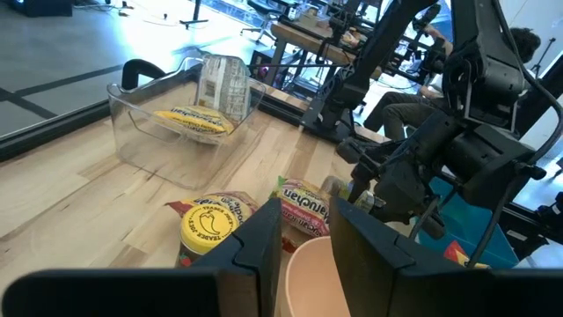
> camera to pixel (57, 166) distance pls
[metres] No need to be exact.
0.37 metres, roughly.
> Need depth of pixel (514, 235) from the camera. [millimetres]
About 684 millimetres.
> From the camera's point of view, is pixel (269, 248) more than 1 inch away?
yes
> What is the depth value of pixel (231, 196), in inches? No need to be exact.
Estimated at 14 inches.
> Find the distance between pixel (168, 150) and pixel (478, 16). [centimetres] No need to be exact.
Roughly 42 centimetres in a straight line.
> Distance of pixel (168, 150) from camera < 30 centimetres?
no
